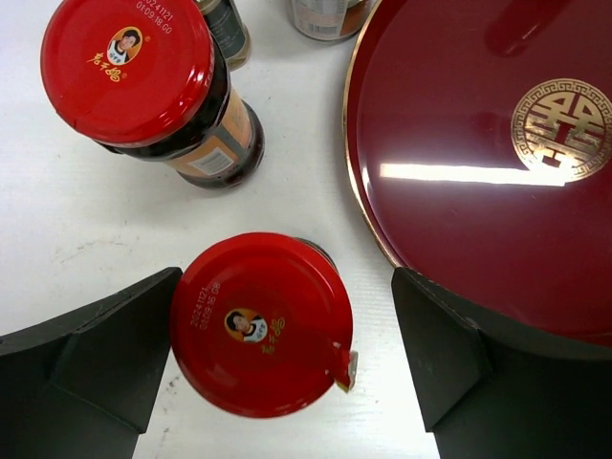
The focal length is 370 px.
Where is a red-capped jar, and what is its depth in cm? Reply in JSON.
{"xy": [262, 319], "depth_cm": 13.0}
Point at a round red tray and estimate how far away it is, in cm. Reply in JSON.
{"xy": [479, 107], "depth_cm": 25.6}
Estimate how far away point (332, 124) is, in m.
0.266
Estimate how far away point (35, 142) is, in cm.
28.1
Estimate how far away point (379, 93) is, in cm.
26.0
